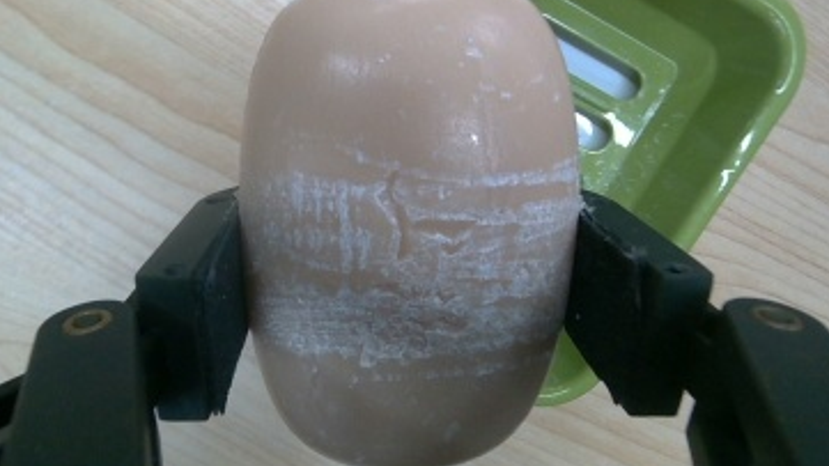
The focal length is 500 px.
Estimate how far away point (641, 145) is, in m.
0.158
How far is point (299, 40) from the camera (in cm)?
7.0
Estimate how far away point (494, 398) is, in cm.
8.0
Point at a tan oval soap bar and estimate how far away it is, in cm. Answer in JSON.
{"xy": [409, 198], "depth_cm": 6.9}
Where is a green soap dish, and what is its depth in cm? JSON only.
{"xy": [680, 35], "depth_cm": 14.8}
